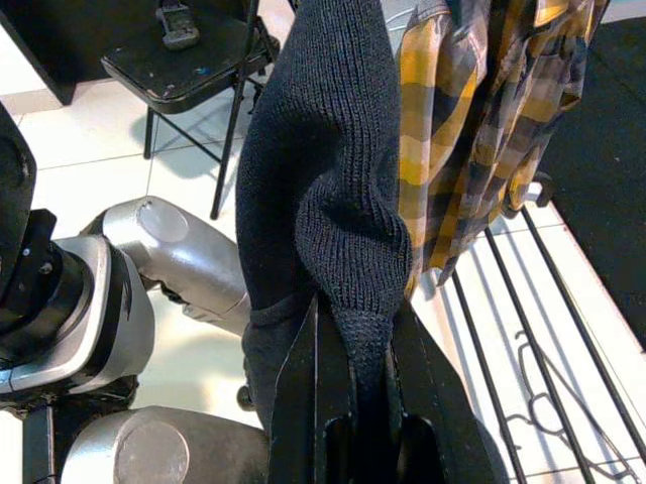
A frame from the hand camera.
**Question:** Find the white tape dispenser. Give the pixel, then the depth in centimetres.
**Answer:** Not visible.

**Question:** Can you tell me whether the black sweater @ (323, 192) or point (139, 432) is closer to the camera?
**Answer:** black sweater @ (323, 192)

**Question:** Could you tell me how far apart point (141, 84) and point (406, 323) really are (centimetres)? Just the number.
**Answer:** 102.8

